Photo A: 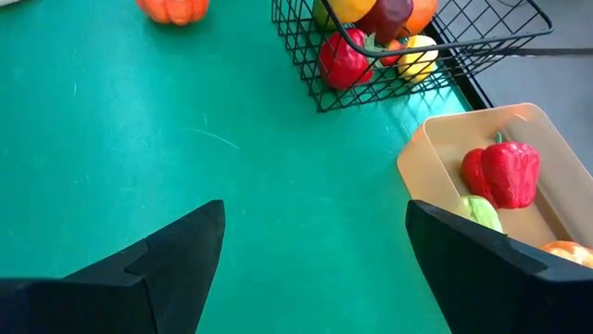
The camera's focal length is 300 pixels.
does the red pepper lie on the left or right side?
right
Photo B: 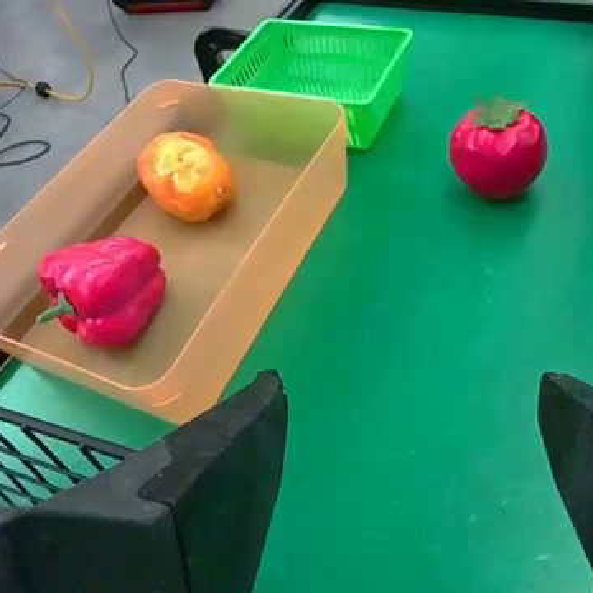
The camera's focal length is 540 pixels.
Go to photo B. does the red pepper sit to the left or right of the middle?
left
